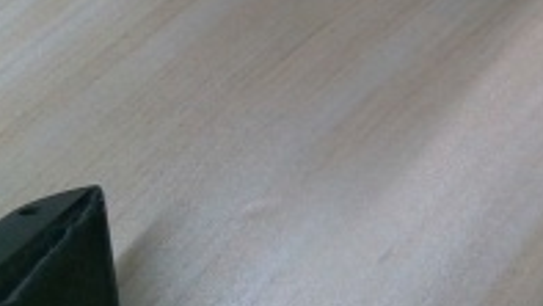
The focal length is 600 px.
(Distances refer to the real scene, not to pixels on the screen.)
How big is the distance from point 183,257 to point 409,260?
0.131ft

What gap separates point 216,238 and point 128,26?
2.16 inches

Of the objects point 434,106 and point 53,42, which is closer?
point 434,106

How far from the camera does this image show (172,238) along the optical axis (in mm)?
110

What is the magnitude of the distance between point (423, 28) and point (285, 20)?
30mm

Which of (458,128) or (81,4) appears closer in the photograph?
(458,128)

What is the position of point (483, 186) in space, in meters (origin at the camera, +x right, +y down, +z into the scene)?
(0.039, 0.006, 0.106)

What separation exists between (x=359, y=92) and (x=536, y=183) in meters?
0.038

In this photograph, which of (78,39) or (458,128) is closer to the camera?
(458,128)

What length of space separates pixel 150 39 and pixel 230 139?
0.104ft

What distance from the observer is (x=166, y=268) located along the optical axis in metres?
0.107

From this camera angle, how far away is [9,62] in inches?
5.31

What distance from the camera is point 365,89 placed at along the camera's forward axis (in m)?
0.120

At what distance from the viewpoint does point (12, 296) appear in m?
0.066

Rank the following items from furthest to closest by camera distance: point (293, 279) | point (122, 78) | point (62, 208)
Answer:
point (122, 78) → point (293, 279) → point (62, 208)

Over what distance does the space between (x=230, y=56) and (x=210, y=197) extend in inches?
1.28

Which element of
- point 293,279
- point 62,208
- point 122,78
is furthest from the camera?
point 122,78

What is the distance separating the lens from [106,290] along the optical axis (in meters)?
0.085

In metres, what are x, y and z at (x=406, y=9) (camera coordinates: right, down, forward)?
(0.030, -0.031, 0.128)

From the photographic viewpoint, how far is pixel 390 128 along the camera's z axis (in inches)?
4.52

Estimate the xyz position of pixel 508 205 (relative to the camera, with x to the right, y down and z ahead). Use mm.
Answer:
(43, 10, 104)

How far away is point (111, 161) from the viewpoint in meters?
0.120

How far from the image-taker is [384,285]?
10.0 cm
